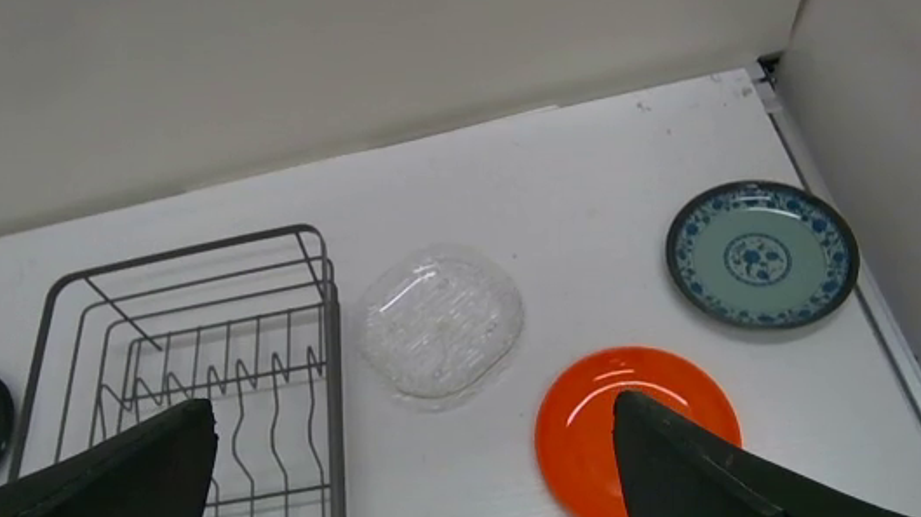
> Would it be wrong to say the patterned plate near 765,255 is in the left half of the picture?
yes
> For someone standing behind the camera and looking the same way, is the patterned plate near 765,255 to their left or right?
right
